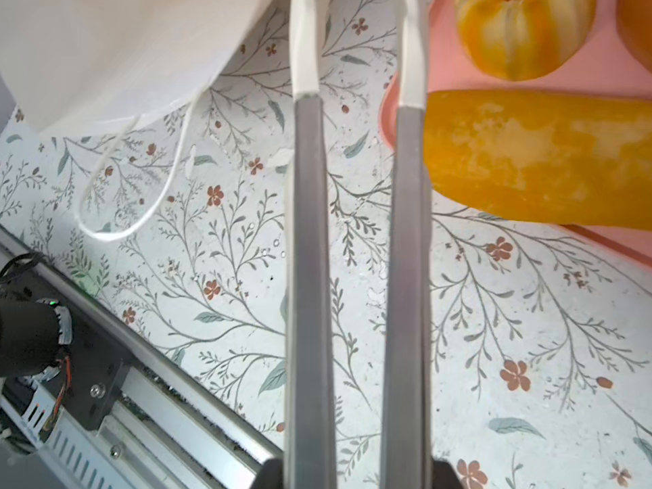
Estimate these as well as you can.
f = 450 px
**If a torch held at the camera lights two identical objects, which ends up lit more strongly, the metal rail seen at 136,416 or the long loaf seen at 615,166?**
The long loaf.

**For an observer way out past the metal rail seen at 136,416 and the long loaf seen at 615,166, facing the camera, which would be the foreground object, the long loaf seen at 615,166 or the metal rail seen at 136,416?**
The metal rail.

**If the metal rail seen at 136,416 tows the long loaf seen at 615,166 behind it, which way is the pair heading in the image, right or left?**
Left.

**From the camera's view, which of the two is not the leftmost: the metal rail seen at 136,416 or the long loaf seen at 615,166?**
The long loaf.

